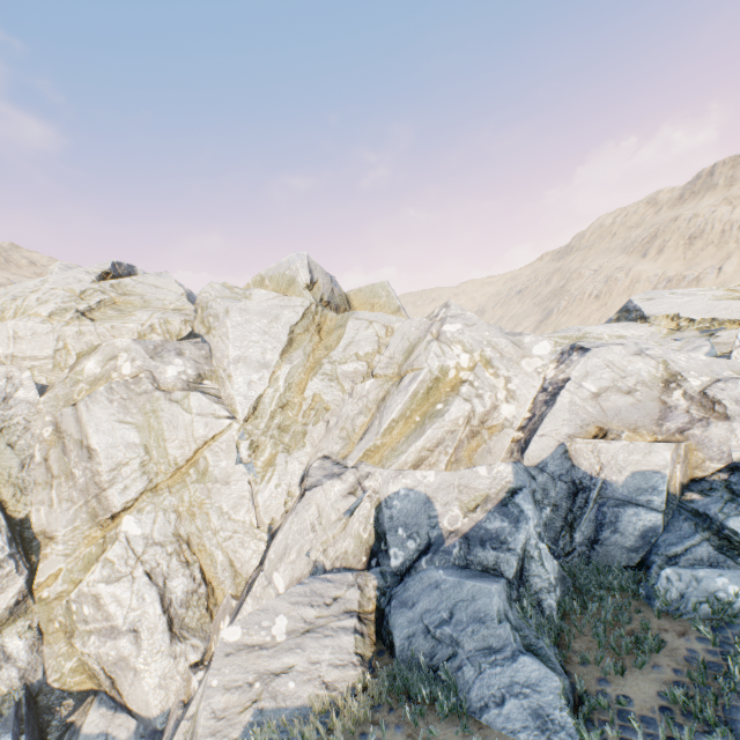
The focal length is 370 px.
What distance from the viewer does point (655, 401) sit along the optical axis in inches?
436

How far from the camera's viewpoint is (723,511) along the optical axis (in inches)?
315

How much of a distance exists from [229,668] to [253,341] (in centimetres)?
1323

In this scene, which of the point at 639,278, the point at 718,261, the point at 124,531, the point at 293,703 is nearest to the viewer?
the point at 293,703

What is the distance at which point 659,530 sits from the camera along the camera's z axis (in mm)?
8508

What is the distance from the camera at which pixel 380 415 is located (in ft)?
43.9

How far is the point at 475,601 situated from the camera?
7102mm

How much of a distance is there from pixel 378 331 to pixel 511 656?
47.5 feet

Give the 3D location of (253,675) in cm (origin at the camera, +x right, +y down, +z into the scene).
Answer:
(-206, 542, 656)

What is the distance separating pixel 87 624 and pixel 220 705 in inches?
446

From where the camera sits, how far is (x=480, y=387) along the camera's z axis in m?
12.4

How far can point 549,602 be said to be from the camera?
738cm

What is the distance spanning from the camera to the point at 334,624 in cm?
759

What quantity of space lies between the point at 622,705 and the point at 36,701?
18.5m

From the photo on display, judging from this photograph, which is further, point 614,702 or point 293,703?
point 293,703

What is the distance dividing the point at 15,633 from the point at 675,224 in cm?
11046

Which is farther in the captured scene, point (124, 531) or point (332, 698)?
point (124, 531)

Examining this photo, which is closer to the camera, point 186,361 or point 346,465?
point 346,465

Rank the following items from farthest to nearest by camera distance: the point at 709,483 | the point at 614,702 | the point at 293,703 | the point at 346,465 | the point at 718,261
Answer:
the point at 718,261
the point at 346,465
the point at 709,483
the point at 293,703
the point at 614,702

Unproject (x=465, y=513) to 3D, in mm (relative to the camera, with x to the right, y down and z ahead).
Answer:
(2399, 3620, 9305)

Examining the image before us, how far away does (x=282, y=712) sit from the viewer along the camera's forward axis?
6.04 metres

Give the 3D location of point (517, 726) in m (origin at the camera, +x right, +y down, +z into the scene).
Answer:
(2.11, 5.11, 5.30)

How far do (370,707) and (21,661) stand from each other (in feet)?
50.7
